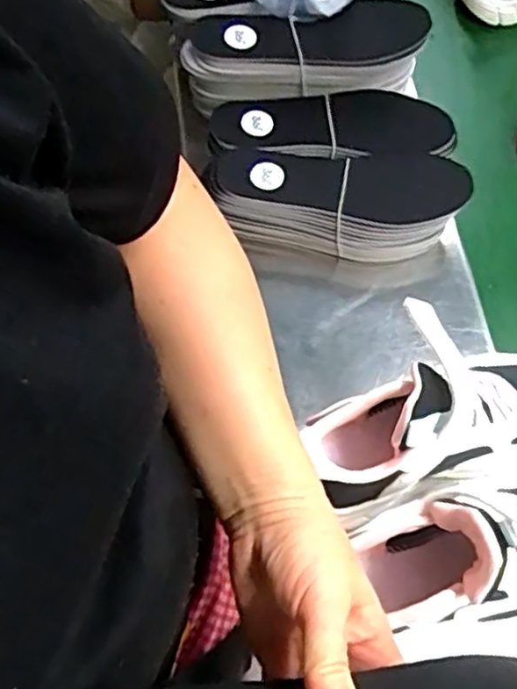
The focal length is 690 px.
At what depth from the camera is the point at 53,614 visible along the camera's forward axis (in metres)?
0.245

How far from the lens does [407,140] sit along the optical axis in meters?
0.586

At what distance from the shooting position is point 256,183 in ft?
1.873

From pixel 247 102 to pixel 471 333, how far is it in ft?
0.918

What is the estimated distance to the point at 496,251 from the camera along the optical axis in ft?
2.086

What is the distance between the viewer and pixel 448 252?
1.967ft

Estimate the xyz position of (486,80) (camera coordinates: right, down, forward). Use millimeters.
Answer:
(257, -298, 745)

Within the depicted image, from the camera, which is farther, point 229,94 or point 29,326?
point 229,94

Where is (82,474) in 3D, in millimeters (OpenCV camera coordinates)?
(-58, 44, 242)

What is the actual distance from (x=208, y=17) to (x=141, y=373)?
44.5 cm

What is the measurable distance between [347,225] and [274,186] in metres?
0.069

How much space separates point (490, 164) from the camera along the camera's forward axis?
68.5cm

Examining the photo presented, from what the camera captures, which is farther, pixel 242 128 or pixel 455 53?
pixel 455 53

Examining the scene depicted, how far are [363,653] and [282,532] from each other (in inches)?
2.54

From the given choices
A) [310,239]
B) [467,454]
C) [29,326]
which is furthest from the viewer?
[310,239]

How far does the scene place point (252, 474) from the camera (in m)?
0.330

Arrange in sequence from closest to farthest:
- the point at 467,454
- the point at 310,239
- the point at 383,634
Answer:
1. the point at 383,634
2. the point at 467,454
3. the point at 310,239

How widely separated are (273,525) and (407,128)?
41.0 cm

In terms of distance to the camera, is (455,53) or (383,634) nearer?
(383,634)

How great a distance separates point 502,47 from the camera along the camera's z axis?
768 mm

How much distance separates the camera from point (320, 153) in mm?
590

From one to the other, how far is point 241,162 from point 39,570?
0.415 meters

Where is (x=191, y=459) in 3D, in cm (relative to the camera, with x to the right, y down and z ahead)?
(-3.1, 5.6, 34.5)
